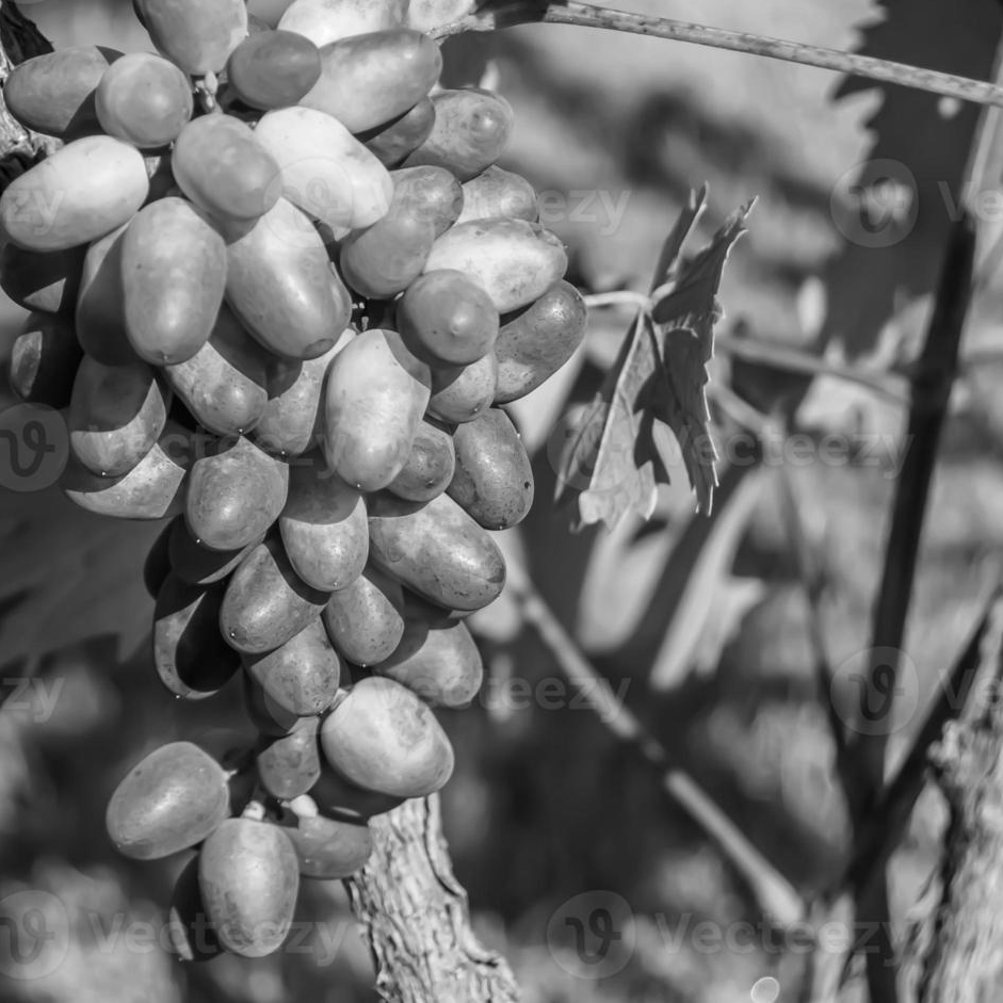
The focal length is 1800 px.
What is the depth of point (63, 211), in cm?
29.2
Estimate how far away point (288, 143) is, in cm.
29.5
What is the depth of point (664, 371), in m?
0.382
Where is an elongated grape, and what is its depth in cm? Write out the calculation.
Position in the image: (171, 279)
Edge pixels: (167, 362), (175, 198)
Size in pixels = √((175 - 167)² + (362 - 198)²) = 164 px
True size ≈ 2.6 cm
Distance from the camera = focal length × true size / size in pixels = 1800 × 2.6 / 164 = 28.5 cm
